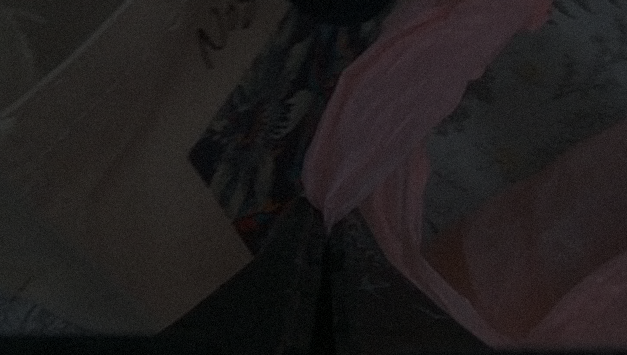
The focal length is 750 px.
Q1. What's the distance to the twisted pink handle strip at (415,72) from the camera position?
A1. Around 145 millimeters

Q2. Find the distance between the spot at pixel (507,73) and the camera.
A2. Around 451 millimeters

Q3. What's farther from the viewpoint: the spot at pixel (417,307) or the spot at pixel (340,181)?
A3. The spot at pixel (340,181)

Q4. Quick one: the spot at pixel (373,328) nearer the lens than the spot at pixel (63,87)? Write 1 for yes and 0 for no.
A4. 1

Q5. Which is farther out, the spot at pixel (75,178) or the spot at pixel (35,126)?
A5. The spot at pixel (75,178)

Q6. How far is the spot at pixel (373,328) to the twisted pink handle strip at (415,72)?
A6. Around 73 millimeters

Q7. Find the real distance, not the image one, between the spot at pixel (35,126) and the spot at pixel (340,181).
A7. Around 81 millimeters

